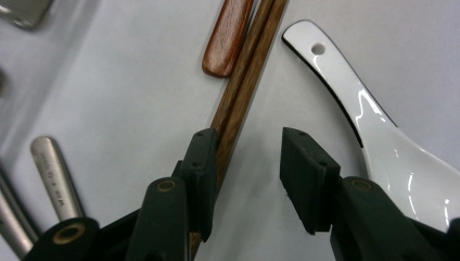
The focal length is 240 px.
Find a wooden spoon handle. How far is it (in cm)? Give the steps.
Location: (226, 40)
Edge pixels: (213, 31), (242, 41)
Span in pixels = sqrt((242 - 213)^2 + (41 - 31)^2) = 31 px
True span ≈ 1.5 cm
Distance = focal length * true span / span in pixels = 240 * 1.5 / 31 = 11.6 cm
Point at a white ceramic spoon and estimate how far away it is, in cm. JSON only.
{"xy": [419, 181], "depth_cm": 10.6}
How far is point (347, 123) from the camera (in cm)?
11.8
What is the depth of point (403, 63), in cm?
11.9
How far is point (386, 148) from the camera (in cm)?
10.8
